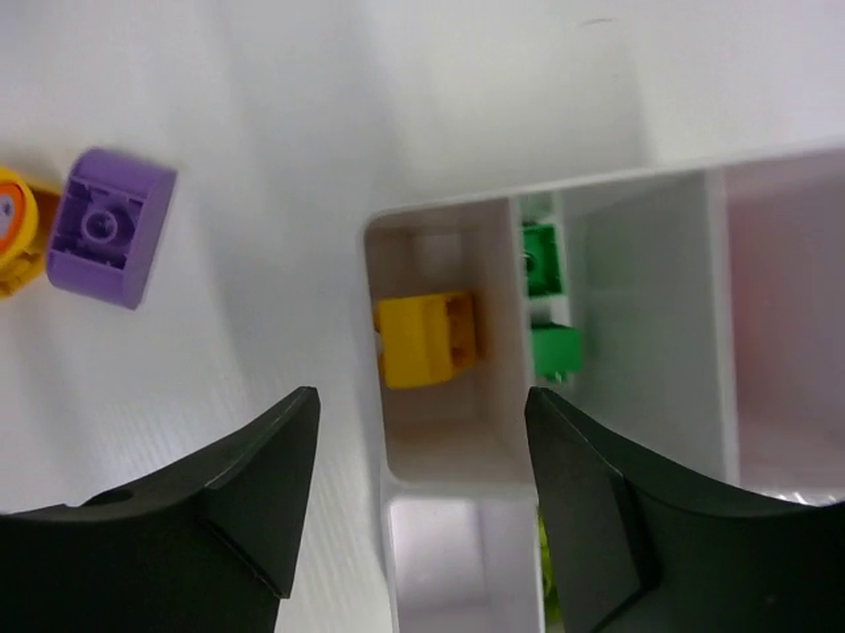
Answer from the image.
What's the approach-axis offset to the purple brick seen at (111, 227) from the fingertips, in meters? Roughly 0.087 m
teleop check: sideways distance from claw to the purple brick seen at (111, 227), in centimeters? Left by 12.7 cm
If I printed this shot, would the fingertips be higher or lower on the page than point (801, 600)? Higher
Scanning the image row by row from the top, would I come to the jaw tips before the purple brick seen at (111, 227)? No
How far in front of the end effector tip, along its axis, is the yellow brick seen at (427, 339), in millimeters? Roughly 38 mm
